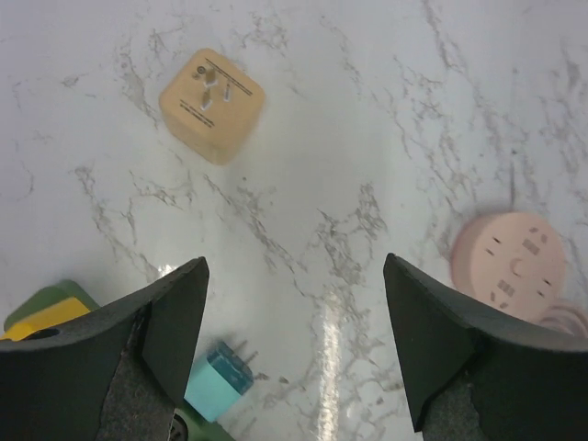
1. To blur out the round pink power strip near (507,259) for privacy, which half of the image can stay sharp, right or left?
Left.
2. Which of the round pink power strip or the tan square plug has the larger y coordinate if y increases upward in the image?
The tan square plug.
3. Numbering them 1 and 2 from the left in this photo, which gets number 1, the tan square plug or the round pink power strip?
The tan square plug.
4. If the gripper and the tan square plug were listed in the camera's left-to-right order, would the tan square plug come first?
Yes.
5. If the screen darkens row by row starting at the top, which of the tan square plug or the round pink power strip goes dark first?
The tan square plug.
